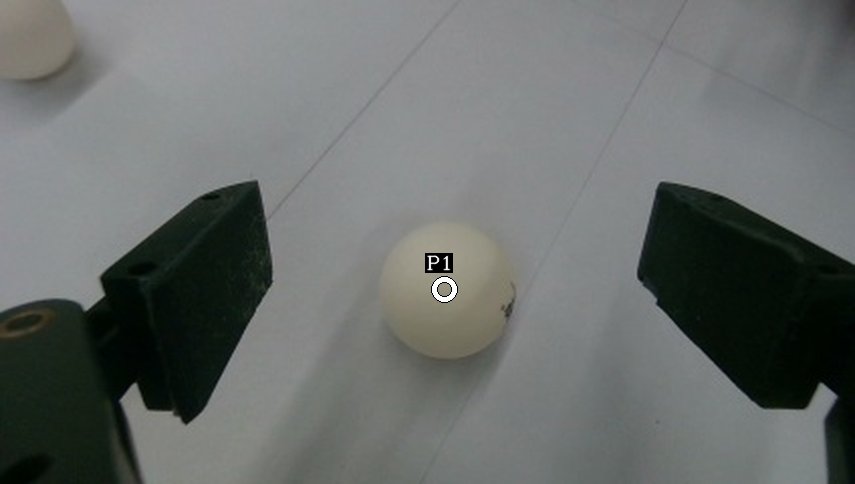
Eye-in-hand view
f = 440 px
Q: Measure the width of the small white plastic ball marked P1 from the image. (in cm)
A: I'd estimate 3.8 centimeters.
